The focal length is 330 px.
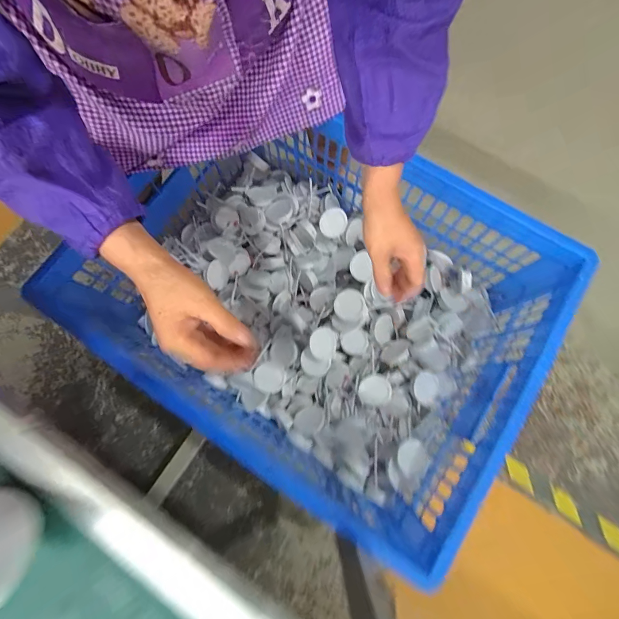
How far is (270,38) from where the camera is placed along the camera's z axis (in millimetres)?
469

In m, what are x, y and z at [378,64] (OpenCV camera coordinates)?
(0.063, -0.221, 0.302)

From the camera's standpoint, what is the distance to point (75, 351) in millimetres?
1010

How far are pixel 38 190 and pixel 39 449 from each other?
0.197 meters

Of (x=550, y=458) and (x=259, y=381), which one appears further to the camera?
(x=550, y=458)

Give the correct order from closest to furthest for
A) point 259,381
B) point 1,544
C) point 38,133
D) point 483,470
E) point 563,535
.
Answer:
point 1,544, point 38,133, point 483,470, point 259,381, point 563,535

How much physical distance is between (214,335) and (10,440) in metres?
0.174

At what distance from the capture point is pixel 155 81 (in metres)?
0.462

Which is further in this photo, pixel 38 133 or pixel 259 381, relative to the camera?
pixel 259 381

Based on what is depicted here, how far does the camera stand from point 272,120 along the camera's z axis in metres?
0.659

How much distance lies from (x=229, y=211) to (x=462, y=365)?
0.663 metres

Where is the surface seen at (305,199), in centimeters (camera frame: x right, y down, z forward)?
(-1.1, -28.8, 87.6)

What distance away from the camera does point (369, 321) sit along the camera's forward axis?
822 mm

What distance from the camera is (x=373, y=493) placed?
690 millimetres

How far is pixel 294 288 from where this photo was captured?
0.868 metres

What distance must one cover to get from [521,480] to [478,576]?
280 millimetres

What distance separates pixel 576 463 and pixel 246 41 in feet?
3.945

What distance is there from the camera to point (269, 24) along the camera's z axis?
1.464ft

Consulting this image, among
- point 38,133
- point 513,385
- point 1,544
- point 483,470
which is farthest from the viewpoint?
point 513,385

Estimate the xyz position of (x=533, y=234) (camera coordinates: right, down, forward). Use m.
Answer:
(0.410, -0.137, 0.612)

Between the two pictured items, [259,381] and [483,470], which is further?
[259,381]

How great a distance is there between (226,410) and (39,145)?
0.534 meters

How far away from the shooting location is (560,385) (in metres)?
0.943
